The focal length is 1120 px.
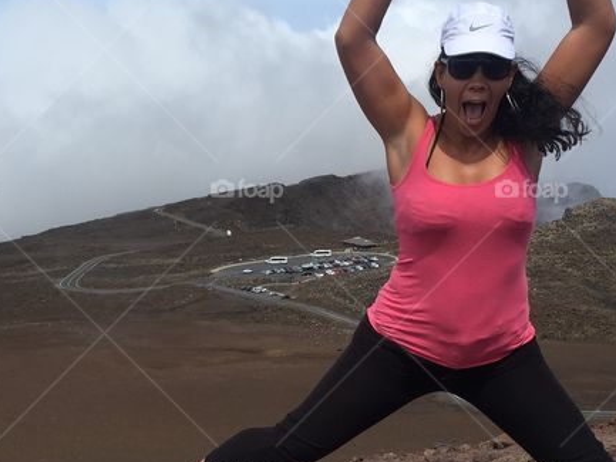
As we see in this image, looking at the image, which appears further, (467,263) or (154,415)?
(154,415)

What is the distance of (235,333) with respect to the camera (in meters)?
46.9

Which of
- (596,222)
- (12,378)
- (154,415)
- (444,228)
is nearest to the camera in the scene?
(444,228)

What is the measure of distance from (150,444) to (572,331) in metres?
23.5

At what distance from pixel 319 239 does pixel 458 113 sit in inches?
2809

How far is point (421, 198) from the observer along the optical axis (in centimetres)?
408

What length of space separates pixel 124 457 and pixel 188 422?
565cm

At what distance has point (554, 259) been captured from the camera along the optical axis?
57010 millimetres

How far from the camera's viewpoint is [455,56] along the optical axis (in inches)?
160

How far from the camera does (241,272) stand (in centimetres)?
6092

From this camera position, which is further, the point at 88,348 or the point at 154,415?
the point at 88,348

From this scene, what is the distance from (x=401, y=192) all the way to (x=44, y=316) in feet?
168

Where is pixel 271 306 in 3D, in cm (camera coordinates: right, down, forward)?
(-169, 342, 5077)

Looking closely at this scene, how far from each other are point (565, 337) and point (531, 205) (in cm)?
4486

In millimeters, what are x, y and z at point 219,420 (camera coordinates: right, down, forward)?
(-2741, 5887, 34616)

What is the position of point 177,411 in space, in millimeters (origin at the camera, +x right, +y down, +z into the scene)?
(-4221, 5836, 35849)

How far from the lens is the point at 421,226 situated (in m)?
4.09

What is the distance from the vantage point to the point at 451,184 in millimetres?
4123

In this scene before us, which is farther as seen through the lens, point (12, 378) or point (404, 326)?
point (12, 378)

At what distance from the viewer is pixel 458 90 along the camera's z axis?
13.6 feet

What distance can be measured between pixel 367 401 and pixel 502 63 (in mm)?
1374

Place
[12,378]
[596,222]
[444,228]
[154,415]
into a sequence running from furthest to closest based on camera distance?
[596,222] > [12,378] > [154,415] > [444,228]

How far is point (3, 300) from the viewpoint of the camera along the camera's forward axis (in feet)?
186
